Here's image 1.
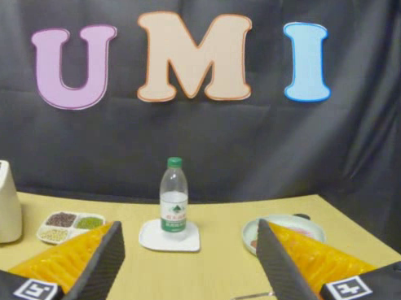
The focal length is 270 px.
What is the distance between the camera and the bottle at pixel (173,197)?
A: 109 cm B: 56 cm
B: 56 cm

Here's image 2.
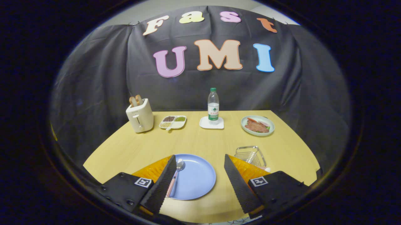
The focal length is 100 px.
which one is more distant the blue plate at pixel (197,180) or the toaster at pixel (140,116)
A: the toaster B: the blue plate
A: the toaster

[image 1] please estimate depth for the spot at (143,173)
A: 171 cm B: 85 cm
B: 85 cm

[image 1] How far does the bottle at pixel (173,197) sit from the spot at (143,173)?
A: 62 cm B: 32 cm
B: 32 cm

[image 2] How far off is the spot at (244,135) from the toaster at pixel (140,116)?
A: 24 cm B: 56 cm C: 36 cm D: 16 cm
B: 56 cm

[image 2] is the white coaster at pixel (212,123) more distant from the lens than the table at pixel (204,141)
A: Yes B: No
A: Yes

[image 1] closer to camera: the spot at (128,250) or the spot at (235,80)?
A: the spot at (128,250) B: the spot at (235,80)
A: the spot at (128,250)

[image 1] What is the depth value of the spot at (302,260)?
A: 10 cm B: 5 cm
A: 10 cm

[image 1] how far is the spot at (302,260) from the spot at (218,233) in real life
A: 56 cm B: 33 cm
A: 56 cm

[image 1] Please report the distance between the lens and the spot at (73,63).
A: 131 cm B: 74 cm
B: 74 cm

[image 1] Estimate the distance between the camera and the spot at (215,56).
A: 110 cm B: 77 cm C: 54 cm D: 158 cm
B: 77 cm

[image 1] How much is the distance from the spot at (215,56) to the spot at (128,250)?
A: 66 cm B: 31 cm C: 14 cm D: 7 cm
A: 66 cm

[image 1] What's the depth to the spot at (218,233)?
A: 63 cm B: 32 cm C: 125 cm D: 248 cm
A: 63 cm

